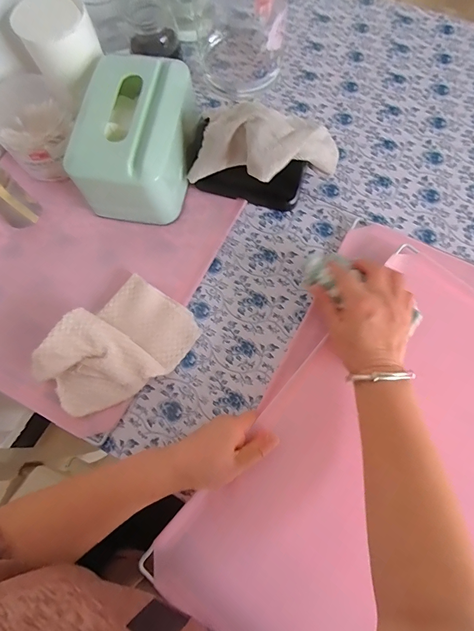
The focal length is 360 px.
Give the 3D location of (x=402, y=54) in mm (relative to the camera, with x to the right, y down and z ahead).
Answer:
(254, -400, 551)

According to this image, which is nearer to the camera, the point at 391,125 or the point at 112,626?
the point at 112,626

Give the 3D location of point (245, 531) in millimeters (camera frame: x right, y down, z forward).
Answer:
(8, 209, 349)

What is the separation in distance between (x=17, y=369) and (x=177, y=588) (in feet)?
0.947

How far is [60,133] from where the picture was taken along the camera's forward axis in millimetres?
456

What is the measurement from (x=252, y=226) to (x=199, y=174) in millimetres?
92

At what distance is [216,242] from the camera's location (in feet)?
1.518

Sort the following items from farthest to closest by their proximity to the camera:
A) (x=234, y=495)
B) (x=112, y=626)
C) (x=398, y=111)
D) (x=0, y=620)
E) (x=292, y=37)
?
(x=292, y=37), (x=398, y=111), (x=234, y=495), (x=112, y=626), (x=0, y=620)

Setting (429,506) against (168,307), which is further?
(168,307)

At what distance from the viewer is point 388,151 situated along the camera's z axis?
19.62 inches

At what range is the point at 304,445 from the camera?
356 millimetres

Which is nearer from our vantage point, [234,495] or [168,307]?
[234,495]

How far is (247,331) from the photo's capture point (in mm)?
429

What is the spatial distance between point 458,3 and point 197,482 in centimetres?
185.8

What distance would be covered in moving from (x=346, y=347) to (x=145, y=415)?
23.0 cm

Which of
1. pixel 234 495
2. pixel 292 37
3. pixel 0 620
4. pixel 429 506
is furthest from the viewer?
pixel 292 37

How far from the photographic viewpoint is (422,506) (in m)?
0.260

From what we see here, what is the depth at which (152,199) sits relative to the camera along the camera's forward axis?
1.375 ft

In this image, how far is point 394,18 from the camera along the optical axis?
22.59 inches

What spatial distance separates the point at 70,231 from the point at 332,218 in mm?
345

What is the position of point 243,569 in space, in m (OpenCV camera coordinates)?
(0.006, 0.240, 0.340)

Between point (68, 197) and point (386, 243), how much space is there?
1.396 ft

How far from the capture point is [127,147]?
1.295ft
